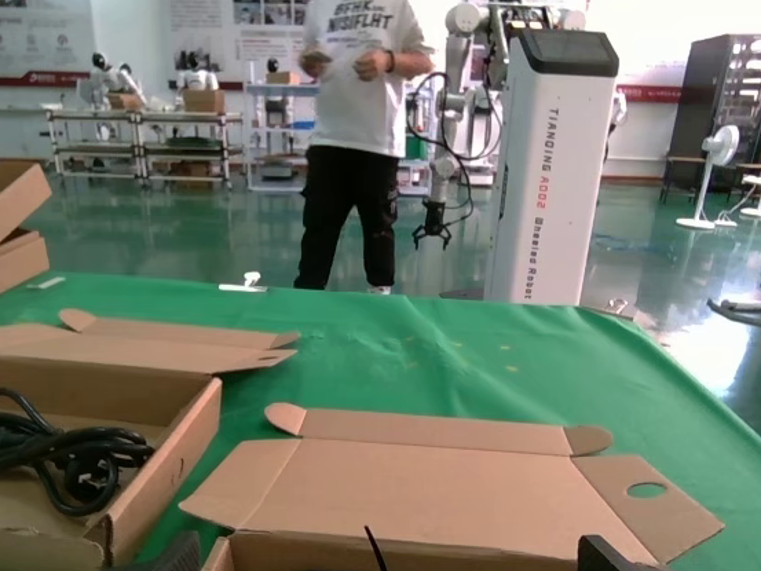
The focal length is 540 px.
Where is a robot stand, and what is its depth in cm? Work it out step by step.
Position in the image: (548, 158)
Edges: (502, 162), (600, 171)
Apparent span = √((600 - 502)² + (171 - 162)²) = 98 px
True span ≈ 26.3 cm
Depth = focal length × true span / apparent span = 540 × 26.3 / 98 = 144.9 cm
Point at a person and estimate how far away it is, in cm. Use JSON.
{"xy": [348, 119], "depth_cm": 191.1}
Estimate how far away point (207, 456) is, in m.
0.445
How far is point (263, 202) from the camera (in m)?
4.627
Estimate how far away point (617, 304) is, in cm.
268.1
